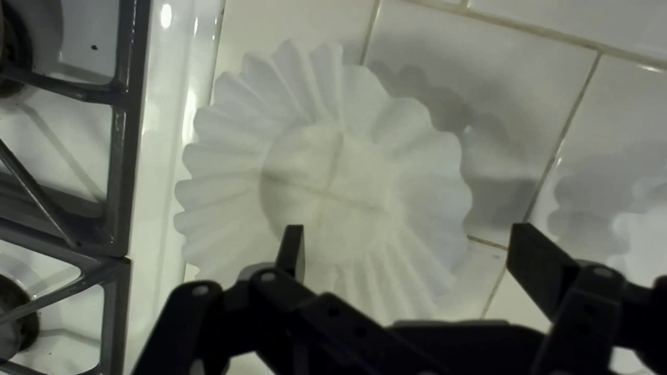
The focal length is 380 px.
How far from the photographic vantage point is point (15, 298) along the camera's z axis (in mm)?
323

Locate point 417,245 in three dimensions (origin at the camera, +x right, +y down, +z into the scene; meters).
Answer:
(0.043, 0.029, 0.204)

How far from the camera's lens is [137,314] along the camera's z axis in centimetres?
29.3

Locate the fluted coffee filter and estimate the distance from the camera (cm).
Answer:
[333,182], 22.7 cm

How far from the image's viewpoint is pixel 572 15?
0.605 feet

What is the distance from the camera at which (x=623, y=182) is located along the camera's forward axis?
201 millimetres

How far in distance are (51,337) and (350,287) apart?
0.29 metres

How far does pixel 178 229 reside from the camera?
18.4 centimetres

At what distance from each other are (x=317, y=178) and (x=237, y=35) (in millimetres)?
92

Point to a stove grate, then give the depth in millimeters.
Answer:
(123, 167), 247 millimeters

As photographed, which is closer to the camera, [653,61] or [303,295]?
[303,295]

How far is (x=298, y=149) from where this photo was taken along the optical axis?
0.730 feet

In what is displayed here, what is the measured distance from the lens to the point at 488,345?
8.9 cm

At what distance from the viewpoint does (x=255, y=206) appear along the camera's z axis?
0.762 feet

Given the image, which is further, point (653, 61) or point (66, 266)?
point (66, 266)

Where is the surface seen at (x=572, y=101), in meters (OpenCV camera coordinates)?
(0.120, -0.045, 0.195)

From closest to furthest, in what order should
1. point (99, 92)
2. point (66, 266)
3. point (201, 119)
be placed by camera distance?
point (201, 119) → point (99, 92) → point (66, 266)

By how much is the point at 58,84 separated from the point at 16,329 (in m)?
0.23

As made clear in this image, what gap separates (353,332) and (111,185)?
229 mm
